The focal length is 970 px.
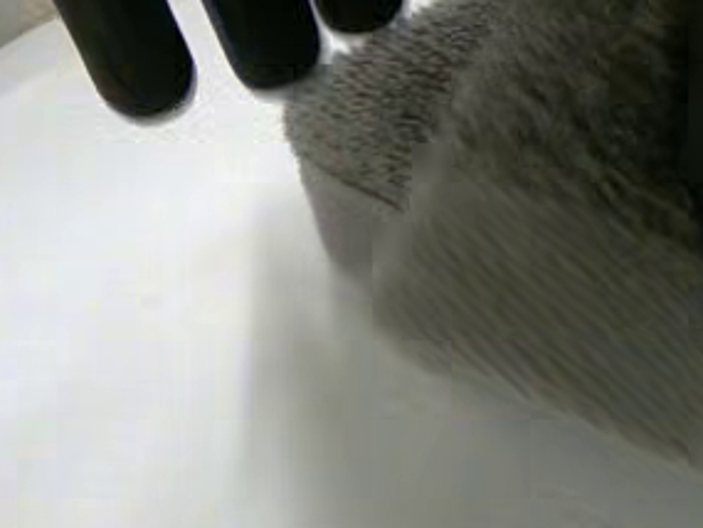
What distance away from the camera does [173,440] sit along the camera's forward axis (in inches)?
7.84

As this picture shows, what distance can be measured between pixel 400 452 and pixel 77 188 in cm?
22.3

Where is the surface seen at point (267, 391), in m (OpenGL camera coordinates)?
(-0.016, -0.024, -0.194)

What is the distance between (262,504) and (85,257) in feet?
0.486

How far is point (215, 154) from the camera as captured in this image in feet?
1.003

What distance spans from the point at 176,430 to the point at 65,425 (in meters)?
0.038

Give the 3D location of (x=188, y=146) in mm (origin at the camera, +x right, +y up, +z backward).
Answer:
(-53, 39, -325)

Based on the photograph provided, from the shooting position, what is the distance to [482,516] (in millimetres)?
142

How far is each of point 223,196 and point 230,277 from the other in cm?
4.6

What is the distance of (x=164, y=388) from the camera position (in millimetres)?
216

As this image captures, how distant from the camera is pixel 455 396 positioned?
0.541ft

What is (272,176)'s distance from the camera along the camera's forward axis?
0.890ft

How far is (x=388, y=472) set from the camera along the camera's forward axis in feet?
0.523

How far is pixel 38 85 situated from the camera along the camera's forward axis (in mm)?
518

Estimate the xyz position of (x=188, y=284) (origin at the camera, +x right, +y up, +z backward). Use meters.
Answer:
(-0.040, -0.005, -0.248)

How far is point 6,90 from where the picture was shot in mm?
548
